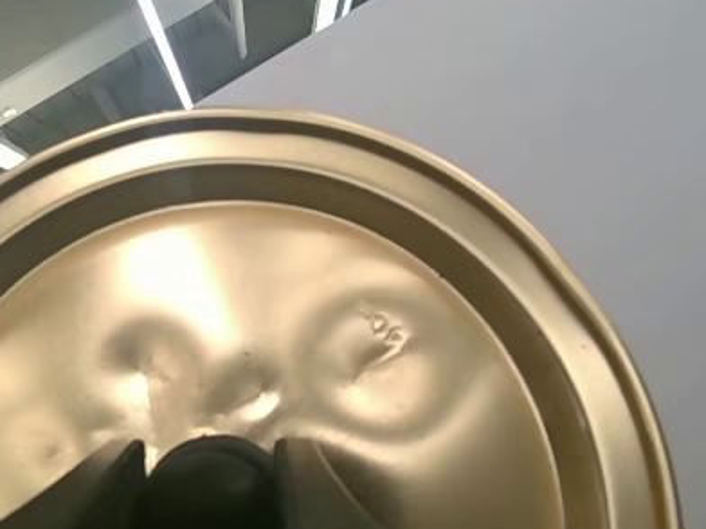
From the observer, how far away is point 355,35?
1.566ft

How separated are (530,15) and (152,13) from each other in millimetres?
2296

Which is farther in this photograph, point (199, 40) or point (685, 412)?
point (199, 40)

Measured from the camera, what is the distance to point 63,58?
246.8cm

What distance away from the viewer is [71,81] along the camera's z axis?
2.629 metres

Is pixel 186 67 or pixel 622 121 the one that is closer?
pixel 622 121

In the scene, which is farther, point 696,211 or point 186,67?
point 186,67

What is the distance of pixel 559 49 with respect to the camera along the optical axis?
0.469m

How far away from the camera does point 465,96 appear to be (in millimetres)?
461

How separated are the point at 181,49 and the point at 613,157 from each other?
2.838 m

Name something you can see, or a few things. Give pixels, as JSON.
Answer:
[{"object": "gold lid", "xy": [418, 405]}]

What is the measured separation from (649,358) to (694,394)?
3.8 cm

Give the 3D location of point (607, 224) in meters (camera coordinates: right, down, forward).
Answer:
(0.152, -0.024, 0.438)

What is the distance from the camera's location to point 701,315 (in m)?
0.439

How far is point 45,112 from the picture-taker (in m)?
2.764

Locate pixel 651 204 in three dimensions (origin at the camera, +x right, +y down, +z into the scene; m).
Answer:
(0.178, -0.036, 0.441)

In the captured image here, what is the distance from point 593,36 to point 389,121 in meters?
0.143

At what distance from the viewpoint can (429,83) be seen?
1.520ft
